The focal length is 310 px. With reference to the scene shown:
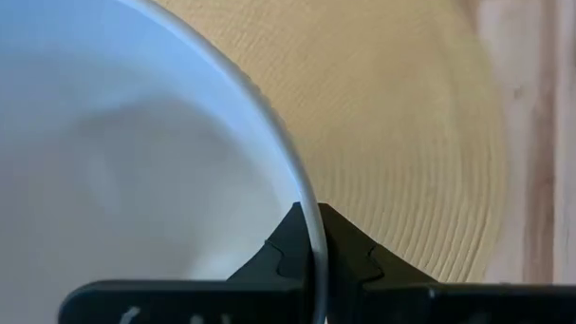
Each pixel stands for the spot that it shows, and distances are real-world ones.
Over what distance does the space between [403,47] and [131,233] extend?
0.173 metres

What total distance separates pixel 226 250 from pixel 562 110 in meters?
0.199

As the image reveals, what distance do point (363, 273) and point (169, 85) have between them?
0.312ft

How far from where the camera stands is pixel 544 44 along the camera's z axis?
173 mm

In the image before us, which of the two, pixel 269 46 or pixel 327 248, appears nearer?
pixel 327 248

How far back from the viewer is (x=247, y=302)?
0.113ft

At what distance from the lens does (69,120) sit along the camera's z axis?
0.122 m

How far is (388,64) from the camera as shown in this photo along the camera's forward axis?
17.9cm

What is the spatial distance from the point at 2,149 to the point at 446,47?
0.219 metres

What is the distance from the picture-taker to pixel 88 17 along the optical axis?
0.099 m

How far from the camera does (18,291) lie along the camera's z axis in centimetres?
12.3

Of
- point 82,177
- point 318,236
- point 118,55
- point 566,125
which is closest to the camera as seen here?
point 318,236

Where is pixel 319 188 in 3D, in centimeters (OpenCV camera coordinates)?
(1.9, 1.6, 18.5)

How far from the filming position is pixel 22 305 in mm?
123

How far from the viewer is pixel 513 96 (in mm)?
175

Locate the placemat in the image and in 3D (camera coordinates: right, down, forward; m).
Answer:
(410, 136), at (0.072, -0.015, 0.180)

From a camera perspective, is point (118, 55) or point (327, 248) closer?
point (327, 248)

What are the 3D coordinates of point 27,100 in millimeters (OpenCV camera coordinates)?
(-98, -23, 115)
